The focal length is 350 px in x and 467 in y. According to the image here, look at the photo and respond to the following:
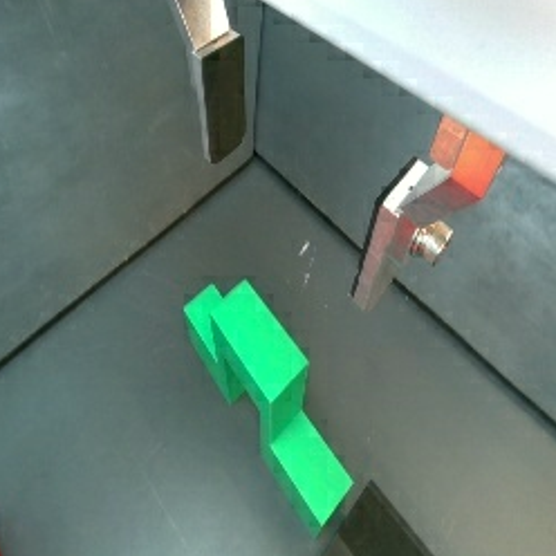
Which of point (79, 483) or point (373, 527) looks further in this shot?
point (79, 483)

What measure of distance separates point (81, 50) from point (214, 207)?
0.170m

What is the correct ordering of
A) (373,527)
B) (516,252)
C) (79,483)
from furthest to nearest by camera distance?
1. (516,252)
2. (79,483)
3. (373,527)

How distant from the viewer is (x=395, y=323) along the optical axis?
340 millimetres

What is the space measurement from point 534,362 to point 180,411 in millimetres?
299

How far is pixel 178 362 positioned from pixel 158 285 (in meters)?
0.071

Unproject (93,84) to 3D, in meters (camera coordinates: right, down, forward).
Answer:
(-0.178, -0.140, 0.329)

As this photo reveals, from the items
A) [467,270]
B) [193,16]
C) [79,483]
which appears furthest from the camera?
[467,270]

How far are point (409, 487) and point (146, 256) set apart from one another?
29.4 cm

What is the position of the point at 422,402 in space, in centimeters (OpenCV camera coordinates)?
(12.4, 8.0, 30.5)

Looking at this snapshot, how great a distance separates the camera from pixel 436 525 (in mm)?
261

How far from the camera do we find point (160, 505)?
26.0cm

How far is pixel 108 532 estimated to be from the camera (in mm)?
251

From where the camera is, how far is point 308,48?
0.380 meters

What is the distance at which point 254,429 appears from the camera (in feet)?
0.949

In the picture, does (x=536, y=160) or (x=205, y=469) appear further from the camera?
(x=205, y=469)

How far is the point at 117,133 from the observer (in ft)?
1.134

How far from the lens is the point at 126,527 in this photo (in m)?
0.252

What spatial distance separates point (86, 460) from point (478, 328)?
13.61 inches

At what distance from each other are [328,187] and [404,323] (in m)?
0.136

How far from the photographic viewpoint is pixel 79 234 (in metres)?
0.332

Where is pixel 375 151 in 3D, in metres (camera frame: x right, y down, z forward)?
(0.096, -0.093, 0.347)
